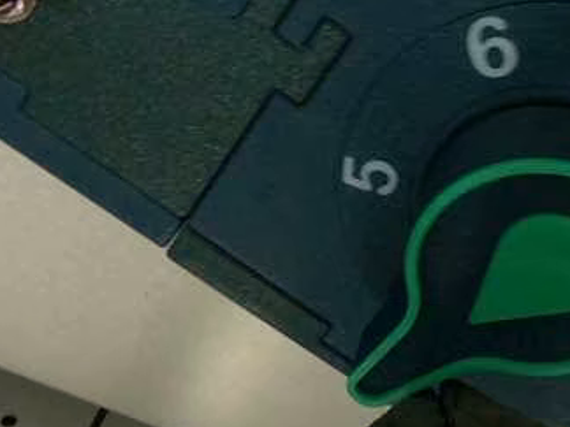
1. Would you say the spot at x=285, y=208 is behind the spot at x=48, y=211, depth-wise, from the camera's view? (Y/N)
N
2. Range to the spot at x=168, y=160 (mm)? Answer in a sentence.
The distance from the camera to the spot at x=168, y=160 comes out to 150 millimetres.
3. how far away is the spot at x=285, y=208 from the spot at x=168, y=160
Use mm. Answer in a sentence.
Measured in 3D, the distance from the spot at x=168, y=160 to the spot at x=285, y=208 is 24 millimetres.
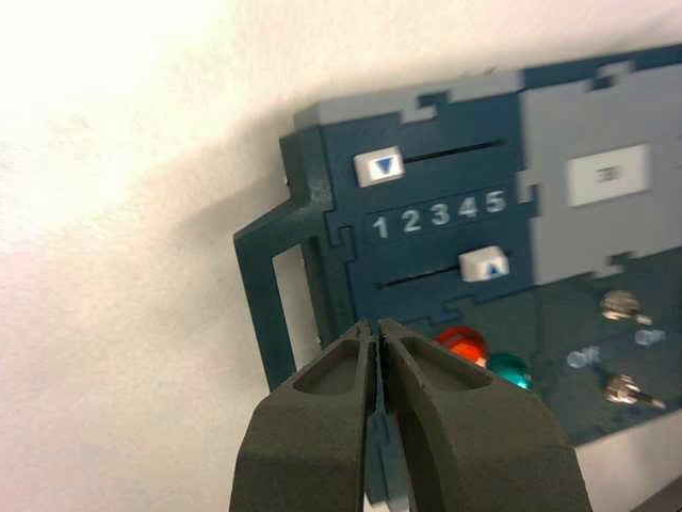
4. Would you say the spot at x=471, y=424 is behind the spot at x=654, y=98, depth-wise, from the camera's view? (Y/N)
N
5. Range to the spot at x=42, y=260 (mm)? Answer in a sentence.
The distance from the camera to the spot at x=42, y=260 comes out to 262 millimetres.
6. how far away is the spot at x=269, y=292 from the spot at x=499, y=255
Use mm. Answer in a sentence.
Measured in 3D, the distance from the spot at x=499, y=255 to the spot at x=269, y=292 is 110 millimetres.
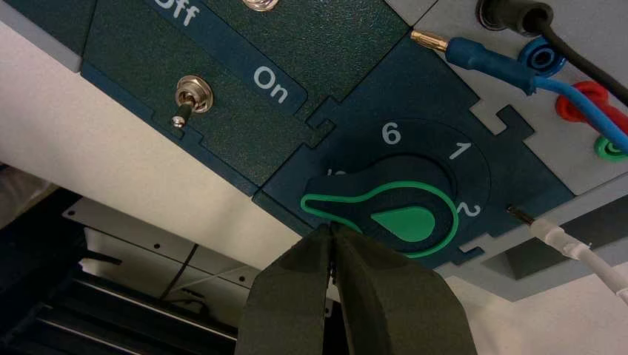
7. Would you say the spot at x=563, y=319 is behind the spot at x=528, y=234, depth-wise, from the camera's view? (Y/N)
Y
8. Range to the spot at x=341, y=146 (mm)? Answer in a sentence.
The distance from the camera to the spot at x=341, y=146 comes out to 139 millimetres.
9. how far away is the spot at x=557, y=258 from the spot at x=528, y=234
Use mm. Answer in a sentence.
Measured in 3D, the distance from the spot at x=528, y=234 to the spot at x=557, y=258 is 25 millimetres.
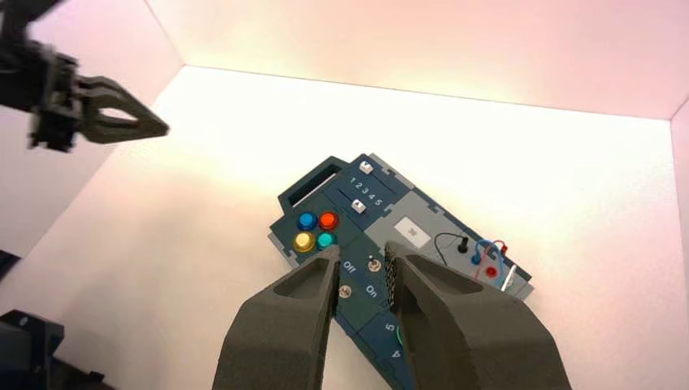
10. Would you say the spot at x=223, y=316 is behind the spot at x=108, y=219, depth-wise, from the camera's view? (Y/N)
N
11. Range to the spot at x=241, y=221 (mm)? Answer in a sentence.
The distance from the camera to the spot at x=241, y=221 comes out to 656 millimetres.
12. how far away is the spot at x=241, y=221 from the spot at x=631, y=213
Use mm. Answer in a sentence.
Measured in 3D, the distance from the spot at x=631, y=213 to the spot at x=241, y=221 is 654 millimetres.
